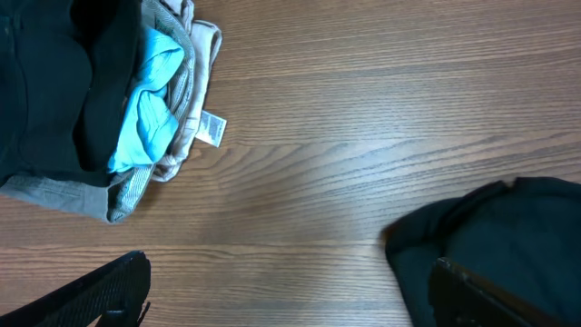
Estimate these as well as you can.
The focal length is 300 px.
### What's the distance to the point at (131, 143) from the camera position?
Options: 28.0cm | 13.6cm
28.0cm

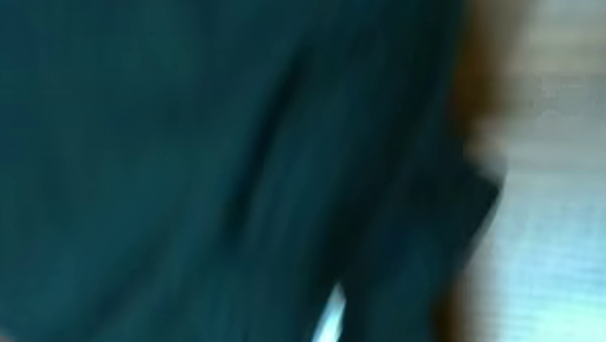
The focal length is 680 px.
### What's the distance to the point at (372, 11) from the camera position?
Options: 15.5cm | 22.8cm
15.5cm

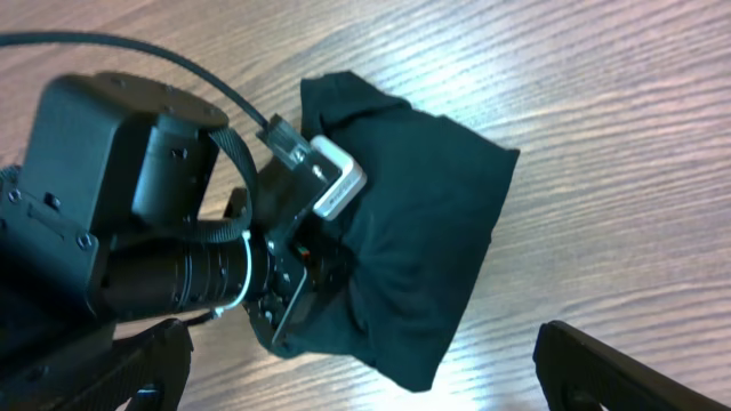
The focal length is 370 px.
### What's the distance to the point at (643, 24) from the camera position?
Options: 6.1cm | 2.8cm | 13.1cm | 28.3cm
28.3cm

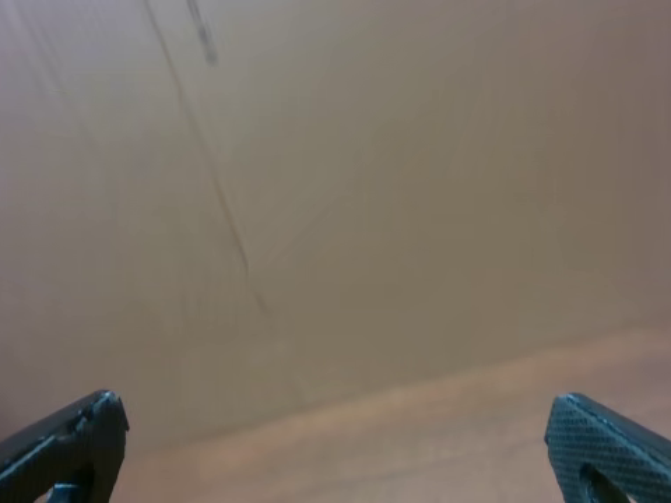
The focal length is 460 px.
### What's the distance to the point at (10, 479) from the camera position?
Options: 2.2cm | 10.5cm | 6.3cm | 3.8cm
6.3cm

